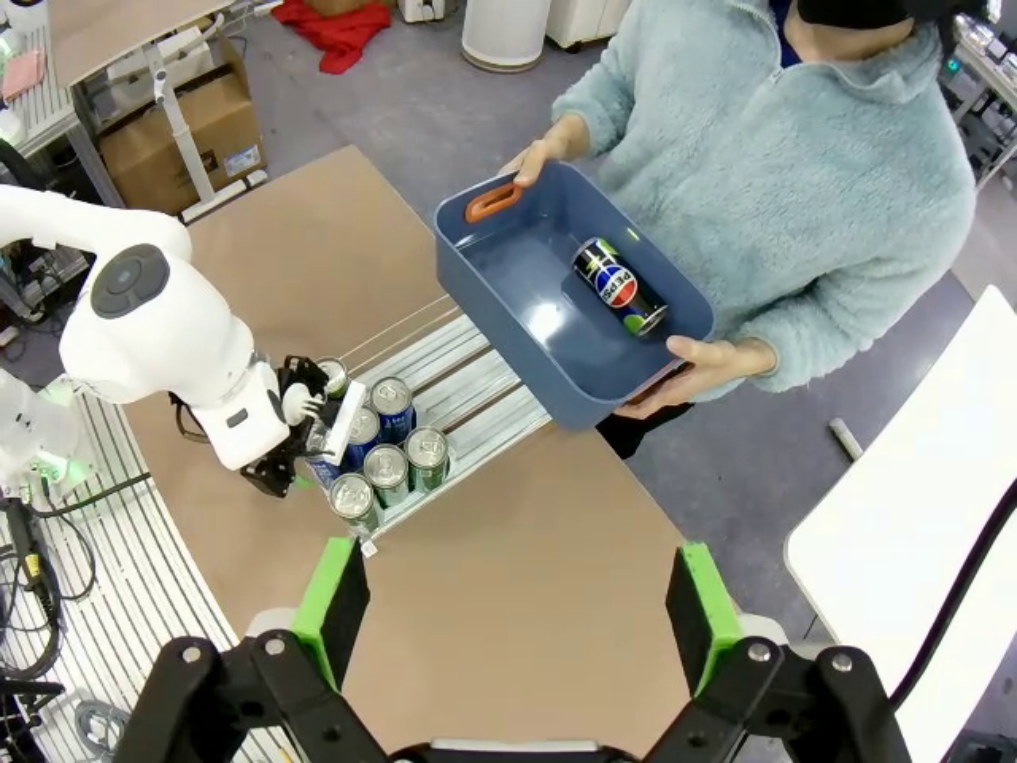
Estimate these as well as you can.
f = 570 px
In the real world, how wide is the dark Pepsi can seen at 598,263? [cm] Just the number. 5
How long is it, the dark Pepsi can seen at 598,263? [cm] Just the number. 13
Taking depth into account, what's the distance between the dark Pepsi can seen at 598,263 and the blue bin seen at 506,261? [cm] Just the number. 12
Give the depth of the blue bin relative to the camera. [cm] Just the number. 73
